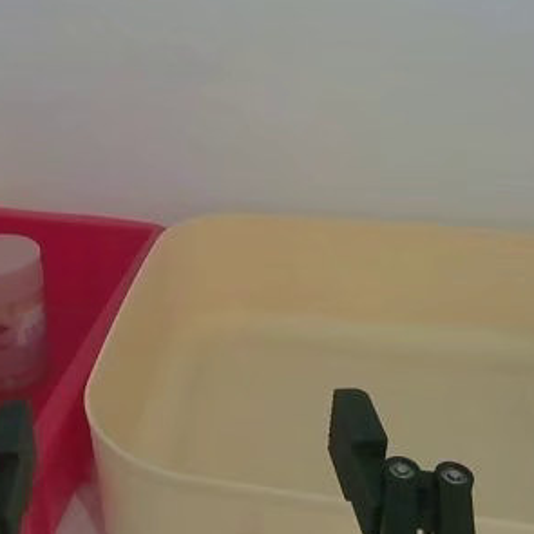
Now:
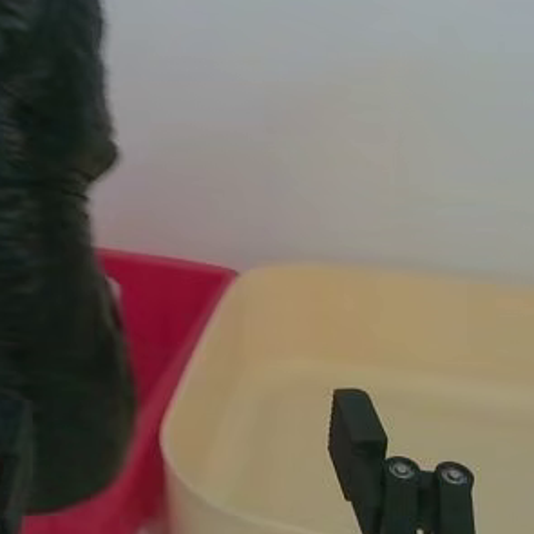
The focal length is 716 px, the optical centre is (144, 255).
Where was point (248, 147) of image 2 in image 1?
[169, 97]
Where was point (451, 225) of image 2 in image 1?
[375, 170]
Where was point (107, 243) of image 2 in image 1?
[23, 203]
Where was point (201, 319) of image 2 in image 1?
[126, 277]
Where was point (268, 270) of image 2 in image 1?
[194, 224]
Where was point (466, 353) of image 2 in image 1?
[393, 298]
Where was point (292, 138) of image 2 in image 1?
[213, 86]
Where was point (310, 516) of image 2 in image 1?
[244, 470]
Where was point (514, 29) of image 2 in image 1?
out of view
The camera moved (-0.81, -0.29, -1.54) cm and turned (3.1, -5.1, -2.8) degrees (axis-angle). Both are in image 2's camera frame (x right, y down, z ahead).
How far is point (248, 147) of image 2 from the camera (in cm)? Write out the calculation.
Match in image 1: (169, 97)
Lens distortion: small
Corrected for the turn = (169, 97) rotated by (-3.1, 5.1, 2.8) degrees = (239, 139)
Shift in x = 239 - 248 = -9 px, too small to triangulate
Estimated depth: about 48.5 cm
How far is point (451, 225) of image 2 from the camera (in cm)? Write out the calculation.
Match in image 1: (375, 170)
Lens distortion: small
Corrected for the turn = (375, 170) rotated by (-3.1, 5.1, 2.8) degrees = (449, 220)
Shift in y = 220 - 225 = -5 px, too small to triangulate
Estimated depth: about 45.7 cm
